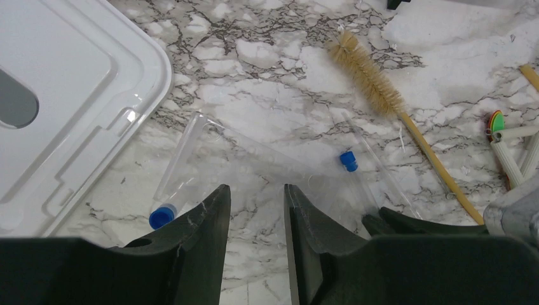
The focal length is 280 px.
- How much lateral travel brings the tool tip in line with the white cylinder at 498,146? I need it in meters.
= right: 0.227
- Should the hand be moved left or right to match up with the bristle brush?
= right
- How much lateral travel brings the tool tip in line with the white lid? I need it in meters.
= left: 0.144
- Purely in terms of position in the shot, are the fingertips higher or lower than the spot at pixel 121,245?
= higher
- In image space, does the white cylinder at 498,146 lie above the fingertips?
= yes
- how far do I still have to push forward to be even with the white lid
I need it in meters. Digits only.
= 0.119
